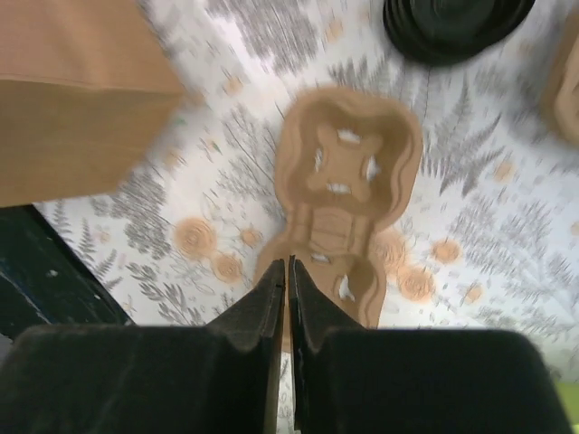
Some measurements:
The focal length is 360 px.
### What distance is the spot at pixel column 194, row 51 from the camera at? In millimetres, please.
309

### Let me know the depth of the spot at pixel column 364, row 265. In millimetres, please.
282

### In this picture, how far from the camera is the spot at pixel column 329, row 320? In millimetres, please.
84

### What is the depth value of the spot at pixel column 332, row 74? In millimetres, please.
298

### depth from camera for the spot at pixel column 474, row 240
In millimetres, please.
304

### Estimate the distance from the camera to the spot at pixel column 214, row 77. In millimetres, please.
310

